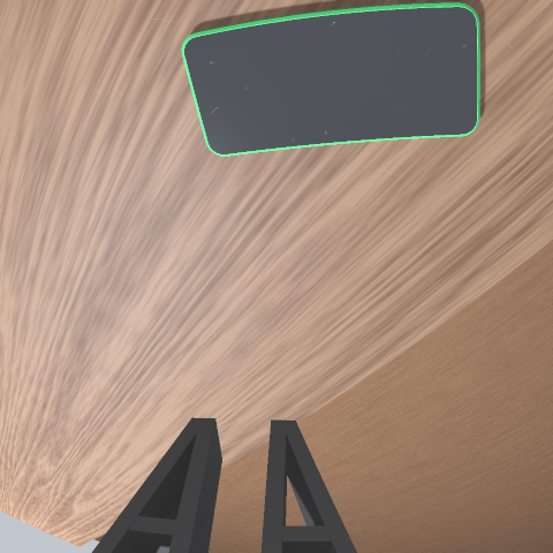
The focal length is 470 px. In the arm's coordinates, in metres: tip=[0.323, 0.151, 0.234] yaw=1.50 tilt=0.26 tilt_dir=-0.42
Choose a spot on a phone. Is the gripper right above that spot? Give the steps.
Phone: pixel (336, 77)
Where the gripper would land: (318, 84)
Gap right in the picture ≈ 0.010 m
Gap up in the picture ≈ 0.004 m
Picture right, in the arm's axes = (cos(yaw), sin(yaw)) = (cos(1.50), sin(1.50)) = (0.071, 0.997)
Picture up, in the arm's axes = (-sin(yaw), cos(yaw)) = (-0.997, 0.071)
Move = gap right × picture right + gap up × picture up = 0.010 × (0.071, 0.997) + 0.004 × (-0.997, 0.071) = (-0.003, 0.010) m
Target = tip + move = (0.323, 0.151) + (-0.003, 0.010) = (0.320, 0.161) m
Distance to move = √((-0.003)² + 0.010²) = 0.010 m
Lined up (within 0.02 m)? 0.010 < 0.02, so yes
